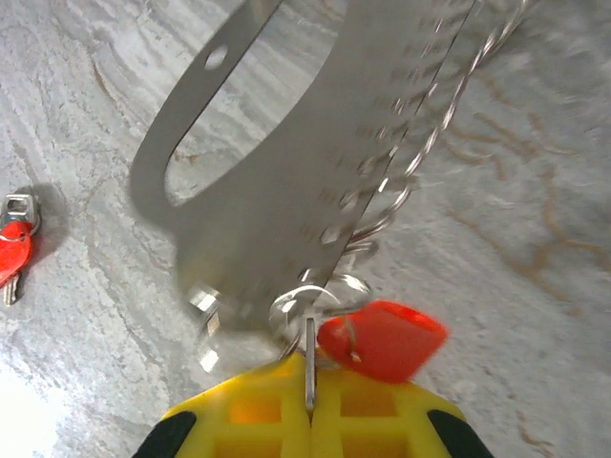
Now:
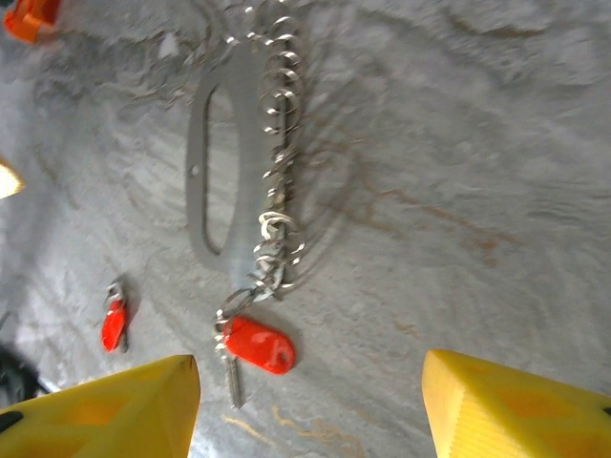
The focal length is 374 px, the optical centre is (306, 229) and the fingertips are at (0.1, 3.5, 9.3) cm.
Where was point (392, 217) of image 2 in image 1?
[575, 283]
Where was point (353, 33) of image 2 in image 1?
out of view
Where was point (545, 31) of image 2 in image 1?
out of view
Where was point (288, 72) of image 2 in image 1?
out of view
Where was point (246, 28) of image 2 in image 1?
out of view
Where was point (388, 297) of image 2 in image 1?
[523, 390]
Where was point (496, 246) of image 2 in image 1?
out of view
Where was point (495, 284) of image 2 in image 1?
out of view
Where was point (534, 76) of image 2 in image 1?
out of view
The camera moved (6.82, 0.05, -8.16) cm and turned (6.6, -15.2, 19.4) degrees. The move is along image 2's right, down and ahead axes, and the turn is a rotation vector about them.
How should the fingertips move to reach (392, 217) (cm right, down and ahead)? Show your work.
Same point in image 1: (575, 283)
Lens distortion: small
Without the rotation = (575, 283) rotated by (-6.6, 15.2, -19.4) degrees = (782, 208)
Parallax in x = 782 - 392 = 390 px
Pixels from centre = 782 - 306 = 476 px
Depth = (focal length * move right - pixels from centre * move ahead) / parallax = (374 * 6.82 - 476 * (-8.16)) / 390 = (2550.68 - (-3884.16)) / 390 = 6434.84 / 390 = 16.5 cm
Right of the camera = (x - centre x) * depth / focal length = (392 - 306) * 16.5 / 374 = 3.8 cm
Down from the camera = (y - centre y) * depth / focal length = (217 - 229) * 16.5 / 374 = -0.5 cm
Offset = (right, down, depth) - fingertips = (3.8, -0.5, 16.5) - (0.1, 3.5, 9.3) = (3.7, -4.0, 7.2) cm
Is that point where the fingertips would close? no
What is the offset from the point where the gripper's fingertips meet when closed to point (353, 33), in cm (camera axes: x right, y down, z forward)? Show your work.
Same point in image 1: out of view, so can't triangulate
Depth by eye: about 17.6 cm
Right of the camera = (x - centre x) * depth / focal length = (353 - 306) * 17.6 / 374 = 2.2 cm
Down from the camera = (y - centre y) * depth / focal length = (33 - 229) * 17.6 / 374 = -9.2 cm
Offset = (right, down, depth) - fingertips = (2.2, -9.2, 17.6) - (0.1, 3.5, 9.3) = (2.1, -12.7, 8.3) cm
Is that point where the fingertips would close? no
